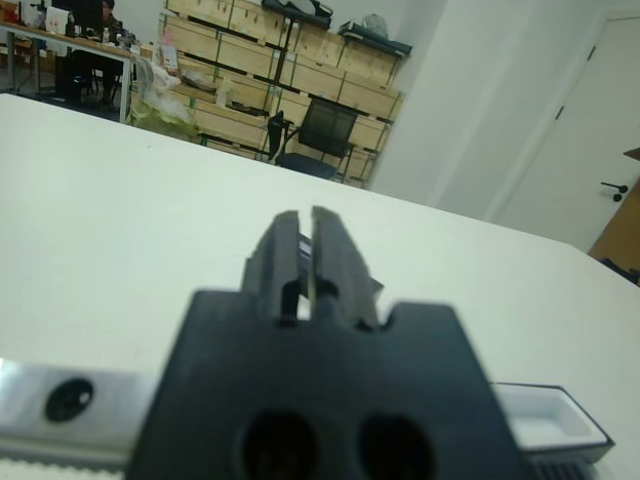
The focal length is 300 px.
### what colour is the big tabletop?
the tabletop is white.

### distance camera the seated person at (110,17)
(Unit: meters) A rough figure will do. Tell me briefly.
It's about 3.2 m away.

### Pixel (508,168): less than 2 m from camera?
No.

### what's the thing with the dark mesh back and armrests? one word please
chair

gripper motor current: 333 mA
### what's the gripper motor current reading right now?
the gripper motor current is 333 mA.

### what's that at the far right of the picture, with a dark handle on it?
it's a white door.

